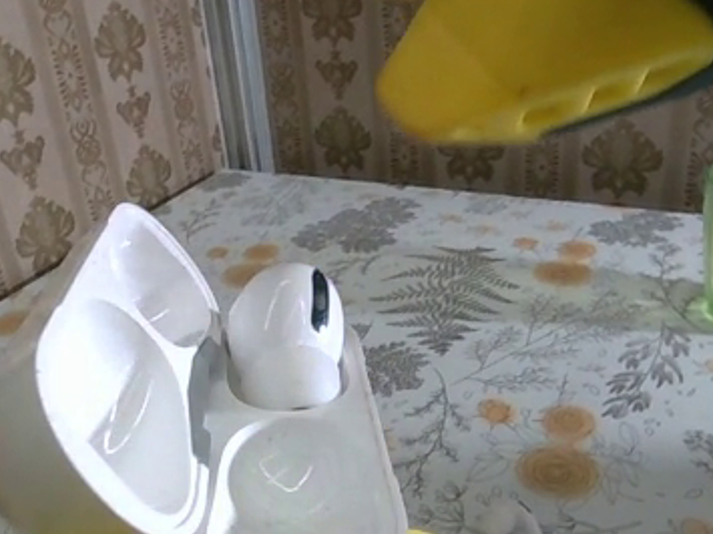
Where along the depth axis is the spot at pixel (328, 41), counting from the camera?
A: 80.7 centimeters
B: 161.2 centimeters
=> A
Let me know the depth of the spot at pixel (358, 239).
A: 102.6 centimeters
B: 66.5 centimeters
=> B
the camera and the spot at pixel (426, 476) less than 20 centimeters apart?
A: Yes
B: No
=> B
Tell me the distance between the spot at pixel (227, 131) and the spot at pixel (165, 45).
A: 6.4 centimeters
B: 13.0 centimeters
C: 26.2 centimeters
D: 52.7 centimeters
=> B
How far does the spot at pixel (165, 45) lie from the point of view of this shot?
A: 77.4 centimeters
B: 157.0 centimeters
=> A
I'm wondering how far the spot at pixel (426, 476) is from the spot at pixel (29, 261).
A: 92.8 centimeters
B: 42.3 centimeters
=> B
